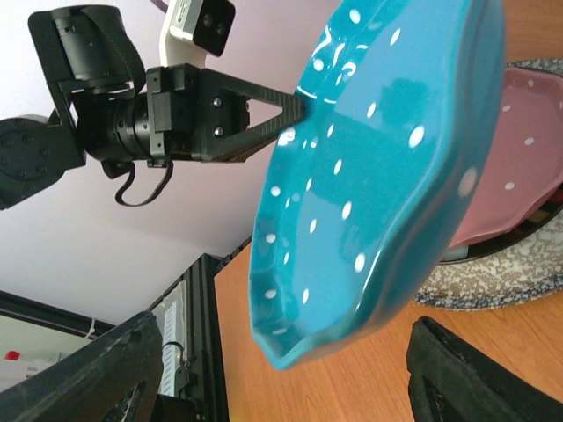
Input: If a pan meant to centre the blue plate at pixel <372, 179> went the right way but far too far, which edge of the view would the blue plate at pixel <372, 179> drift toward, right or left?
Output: left
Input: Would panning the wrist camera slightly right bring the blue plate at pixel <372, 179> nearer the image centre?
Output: yes
